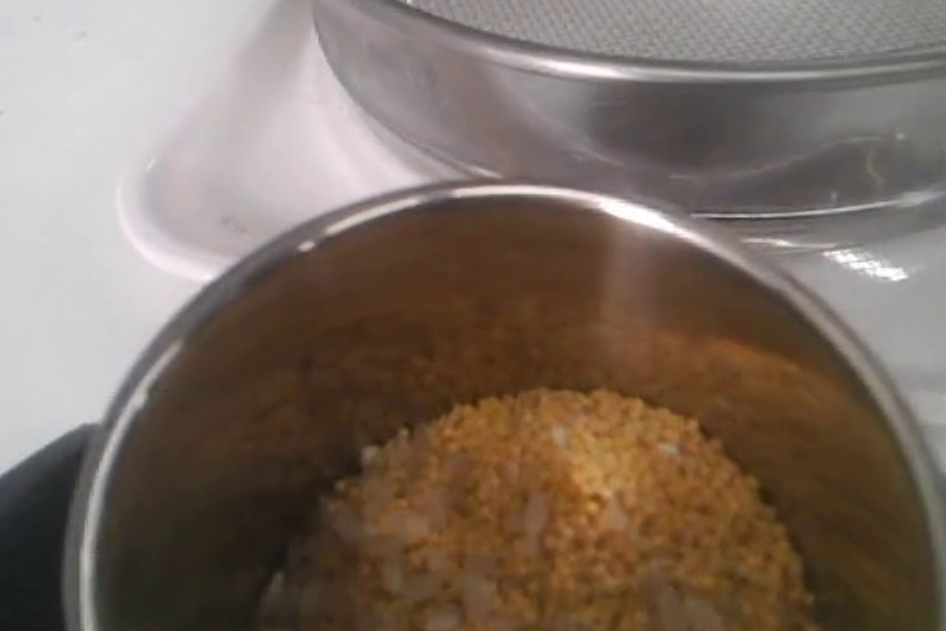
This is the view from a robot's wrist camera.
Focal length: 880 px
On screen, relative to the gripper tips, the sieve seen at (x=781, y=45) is higher.
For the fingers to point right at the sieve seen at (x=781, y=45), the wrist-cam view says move up.
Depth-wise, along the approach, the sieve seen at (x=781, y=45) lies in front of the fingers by 5 inches.
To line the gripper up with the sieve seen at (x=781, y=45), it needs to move 3 inches right.
